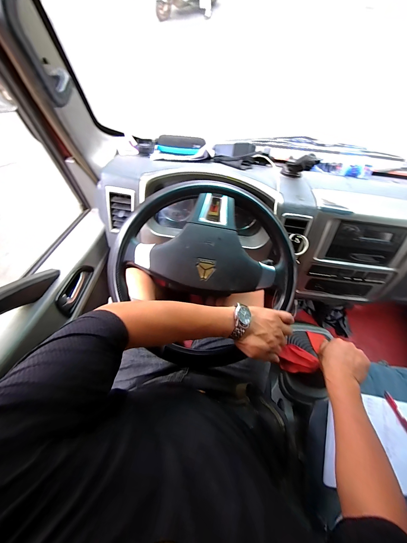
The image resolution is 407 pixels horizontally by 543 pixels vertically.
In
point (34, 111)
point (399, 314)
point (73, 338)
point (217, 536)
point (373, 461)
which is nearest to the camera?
point (217, 536)

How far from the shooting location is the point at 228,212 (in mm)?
517

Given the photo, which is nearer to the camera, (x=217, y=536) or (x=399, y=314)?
(x=217, y=536)

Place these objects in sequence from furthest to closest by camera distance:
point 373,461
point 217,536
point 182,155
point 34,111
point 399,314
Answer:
point 399,314
point 182,155
point 34,111
point 373,461
point 217,536

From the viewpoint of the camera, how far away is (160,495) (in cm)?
22.4

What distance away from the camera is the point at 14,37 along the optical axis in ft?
1.10

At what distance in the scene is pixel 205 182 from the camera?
0.53 m

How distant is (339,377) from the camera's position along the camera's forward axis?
0.48 metres

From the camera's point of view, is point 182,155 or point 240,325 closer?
point 240,325

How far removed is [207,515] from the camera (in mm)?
223

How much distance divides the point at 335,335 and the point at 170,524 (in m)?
1.16

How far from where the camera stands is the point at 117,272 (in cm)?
49.3

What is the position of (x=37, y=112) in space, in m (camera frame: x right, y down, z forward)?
(-0.367, -0.353, 0.506)

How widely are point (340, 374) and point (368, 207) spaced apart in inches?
17.11

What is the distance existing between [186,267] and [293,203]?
0.33 metres

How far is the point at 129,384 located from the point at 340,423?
0.45 meters

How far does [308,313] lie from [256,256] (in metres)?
0.68

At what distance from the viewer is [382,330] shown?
3.674 feet

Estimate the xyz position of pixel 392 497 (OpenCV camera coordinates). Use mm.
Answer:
(293, 350, 354)

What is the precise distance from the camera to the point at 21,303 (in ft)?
1.55

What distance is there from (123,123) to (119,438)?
5.214 feet

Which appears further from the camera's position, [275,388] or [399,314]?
[399,314]

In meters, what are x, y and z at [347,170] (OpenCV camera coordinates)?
(0.470, -0.330, 0.745)
